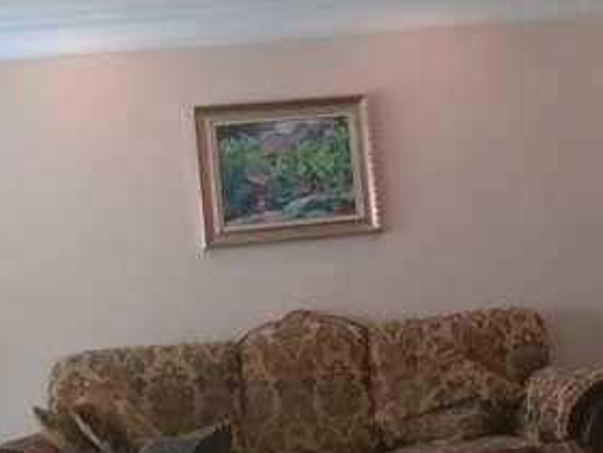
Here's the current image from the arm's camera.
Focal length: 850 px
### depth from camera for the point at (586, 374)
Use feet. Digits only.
9

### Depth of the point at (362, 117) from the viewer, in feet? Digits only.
12

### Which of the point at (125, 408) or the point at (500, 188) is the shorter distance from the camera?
point at (125, 408)

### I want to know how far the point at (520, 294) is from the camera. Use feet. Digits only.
12

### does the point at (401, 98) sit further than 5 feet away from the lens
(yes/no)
yes

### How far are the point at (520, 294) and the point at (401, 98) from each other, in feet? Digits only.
3

